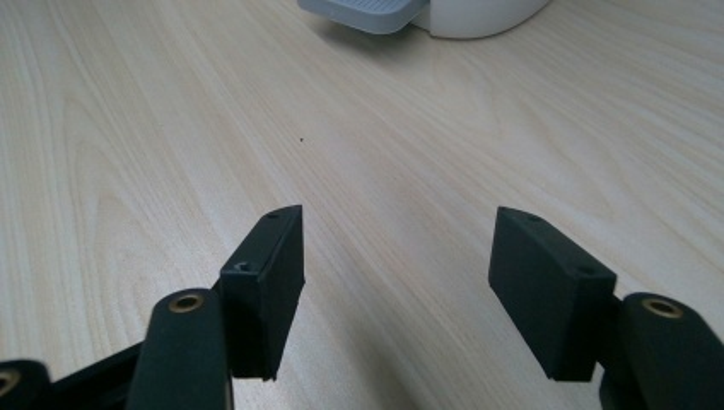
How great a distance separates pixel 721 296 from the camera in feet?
0.421

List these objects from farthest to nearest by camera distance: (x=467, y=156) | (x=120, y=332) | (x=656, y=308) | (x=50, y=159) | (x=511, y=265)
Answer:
(x=50, y=159) → (x=467, y=156) → (x=120, y=332) → (x=511, y=265) → (x=656, y=308)

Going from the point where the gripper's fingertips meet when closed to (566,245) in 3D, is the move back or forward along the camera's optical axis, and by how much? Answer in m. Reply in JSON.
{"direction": "back", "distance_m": 0.035}

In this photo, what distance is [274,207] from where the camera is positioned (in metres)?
0.162

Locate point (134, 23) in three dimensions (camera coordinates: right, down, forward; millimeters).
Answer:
(-150, -120, 244)

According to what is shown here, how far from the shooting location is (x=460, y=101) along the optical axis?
18.4 cm

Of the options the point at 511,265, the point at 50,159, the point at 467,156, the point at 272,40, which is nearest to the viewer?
the point at 511,265

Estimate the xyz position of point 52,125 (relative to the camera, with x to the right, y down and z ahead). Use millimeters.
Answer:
(-169, -43, 201)

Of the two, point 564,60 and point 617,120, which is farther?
point 564,60

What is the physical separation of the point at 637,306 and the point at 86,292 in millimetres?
181

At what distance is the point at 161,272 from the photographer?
0.151 metres

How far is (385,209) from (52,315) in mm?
139

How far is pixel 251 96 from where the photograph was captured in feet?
0.650

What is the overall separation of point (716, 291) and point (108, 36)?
0.338 metres

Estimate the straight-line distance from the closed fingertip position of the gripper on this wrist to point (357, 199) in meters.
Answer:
0.050

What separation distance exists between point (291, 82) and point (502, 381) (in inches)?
6.68

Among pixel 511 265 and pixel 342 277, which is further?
pixel 342 277

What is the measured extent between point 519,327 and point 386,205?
8.1cm

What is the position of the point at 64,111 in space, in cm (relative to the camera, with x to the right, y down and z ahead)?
(-16.6, -5.2, 20.6)

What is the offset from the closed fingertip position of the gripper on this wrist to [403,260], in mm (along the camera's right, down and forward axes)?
(8, 15, 32)

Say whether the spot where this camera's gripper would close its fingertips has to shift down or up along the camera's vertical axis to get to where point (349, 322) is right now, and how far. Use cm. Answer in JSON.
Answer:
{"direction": "down", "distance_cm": 3.6}

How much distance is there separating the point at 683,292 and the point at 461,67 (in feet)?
0.448

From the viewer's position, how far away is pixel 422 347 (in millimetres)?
128

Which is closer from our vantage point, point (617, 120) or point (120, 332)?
point (120, 332)

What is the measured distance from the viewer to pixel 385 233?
0.496 ft

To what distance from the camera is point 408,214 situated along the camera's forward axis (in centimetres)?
15.5

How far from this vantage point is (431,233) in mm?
150
